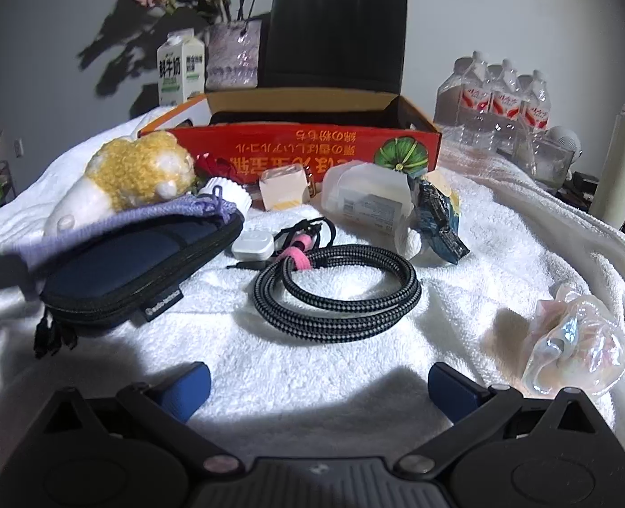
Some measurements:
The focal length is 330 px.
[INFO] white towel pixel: (522, 242)
